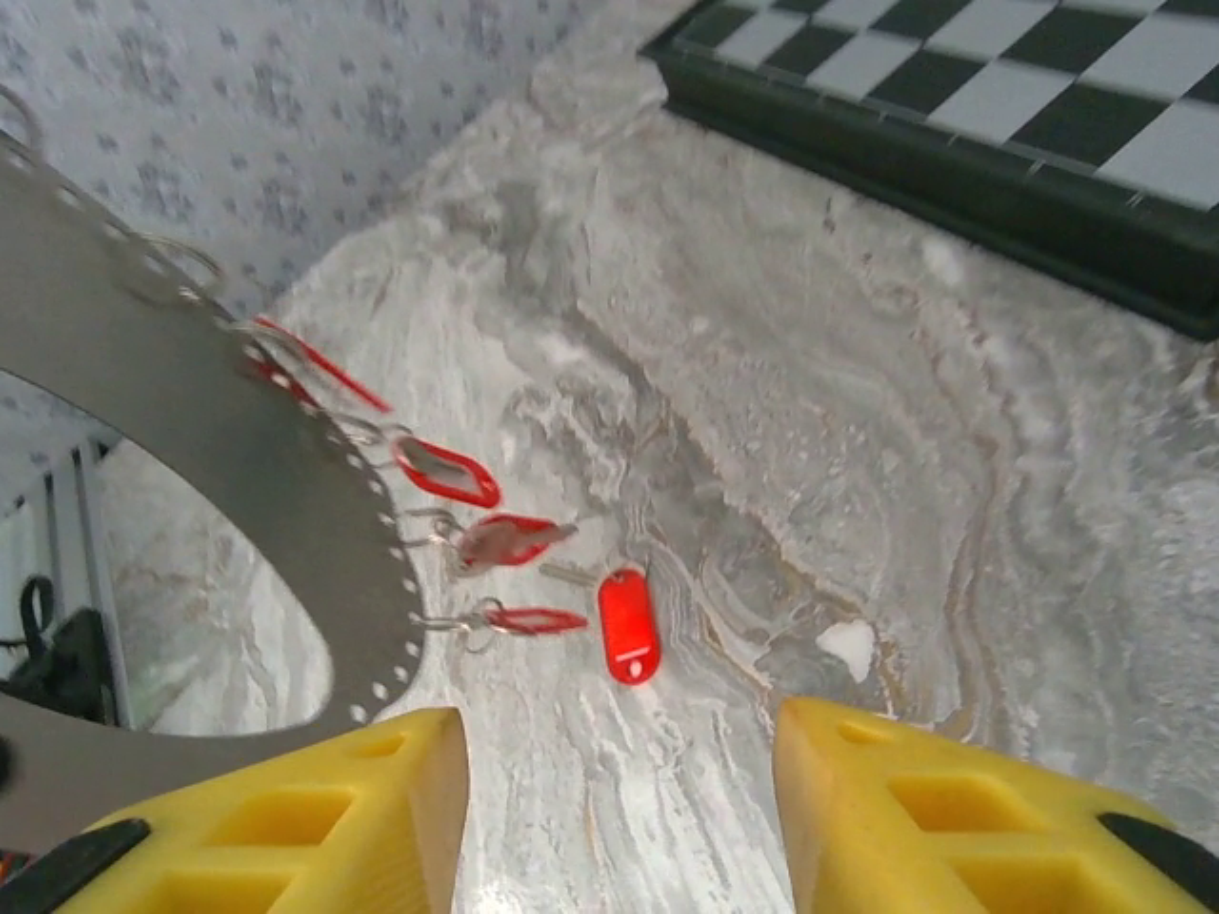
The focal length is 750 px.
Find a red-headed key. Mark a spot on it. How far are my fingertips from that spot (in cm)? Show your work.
Where the fingertips would meet: at (620, 739), depth ≈ 9.3 cm
Red-headed key: at (623, 600), depth ≈ 30.2 cm
Forward = object depth - fingertip depth = 30.2 - 9.3 = 20.9 cm
Right of the fingertips ≈ 0.4 cm
Down from the fingertips ≈ 2.3 cm
Distance = sqrt(forward^2 + right^2 + down^2) = sqrt(20.9^2 + 0.4^2 + 2.3^2) = 21.0 cm
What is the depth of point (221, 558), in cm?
44.7
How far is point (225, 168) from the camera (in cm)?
58.3
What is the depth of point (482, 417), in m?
0.411
